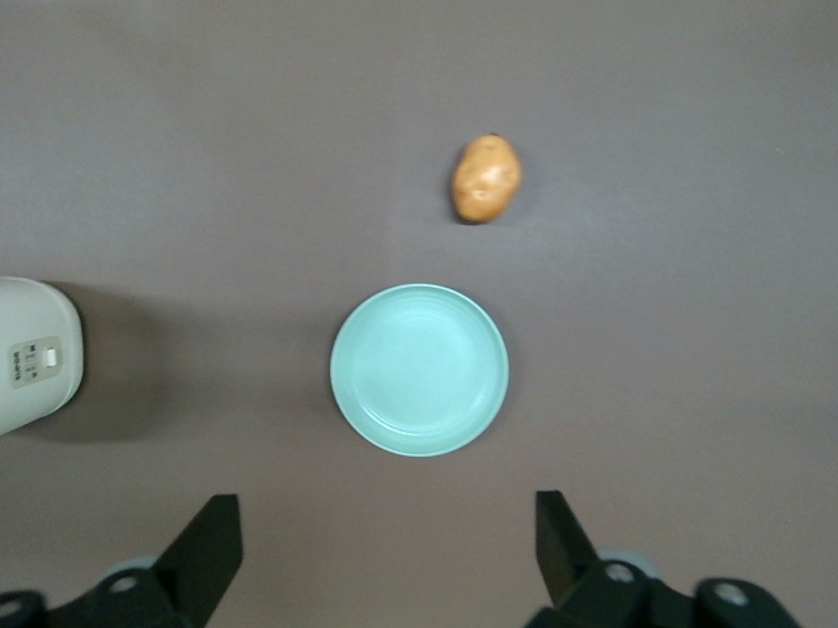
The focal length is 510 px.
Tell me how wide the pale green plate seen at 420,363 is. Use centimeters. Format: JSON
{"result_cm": 19.8}

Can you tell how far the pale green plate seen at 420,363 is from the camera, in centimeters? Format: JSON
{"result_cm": 57.8}

